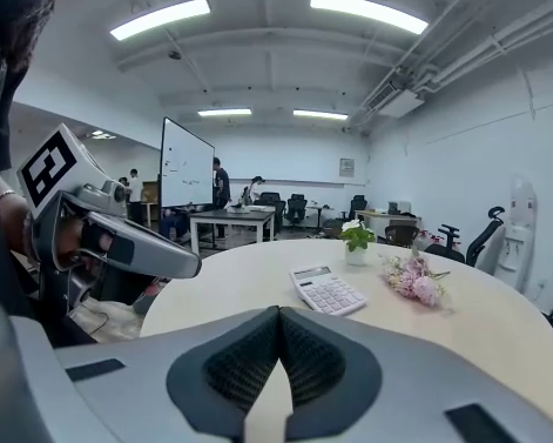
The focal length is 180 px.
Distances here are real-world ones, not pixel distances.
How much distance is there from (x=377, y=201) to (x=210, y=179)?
4338 mm

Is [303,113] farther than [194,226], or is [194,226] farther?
[303,113]

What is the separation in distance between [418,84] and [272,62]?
8.654ft

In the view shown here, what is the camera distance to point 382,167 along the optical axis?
434.2cm

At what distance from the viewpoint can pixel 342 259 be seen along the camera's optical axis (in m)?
0.63

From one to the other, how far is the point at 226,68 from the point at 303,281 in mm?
4292

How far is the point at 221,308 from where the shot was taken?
0.33 meters

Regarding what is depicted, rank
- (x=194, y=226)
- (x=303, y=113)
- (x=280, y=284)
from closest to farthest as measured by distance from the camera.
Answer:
(x=280, y=284)
(x=194, y=226)
(x=303, y=113)

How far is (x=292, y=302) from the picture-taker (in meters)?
0.36

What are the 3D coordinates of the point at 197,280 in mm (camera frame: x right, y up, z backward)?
(-208, -156, -436)

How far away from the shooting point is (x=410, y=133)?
10.203ft

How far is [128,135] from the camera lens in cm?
304.5

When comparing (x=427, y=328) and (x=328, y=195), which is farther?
(x=328, y=195)

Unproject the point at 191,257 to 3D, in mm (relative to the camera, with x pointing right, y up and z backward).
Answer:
(-72, -31, -142)

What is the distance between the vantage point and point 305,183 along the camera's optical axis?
5.18m

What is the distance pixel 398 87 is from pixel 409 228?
98.38 inches

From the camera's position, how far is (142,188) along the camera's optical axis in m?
4.66

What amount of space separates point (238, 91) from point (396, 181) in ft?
14.47

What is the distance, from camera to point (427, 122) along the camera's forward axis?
253.4 cm

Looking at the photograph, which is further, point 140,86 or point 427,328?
point 140,86

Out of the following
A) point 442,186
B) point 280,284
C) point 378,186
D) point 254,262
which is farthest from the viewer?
point 378,186

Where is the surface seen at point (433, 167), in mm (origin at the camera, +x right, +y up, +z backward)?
(2883, 986, -2535)

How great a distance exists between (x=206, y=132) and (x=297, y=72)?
3206mm
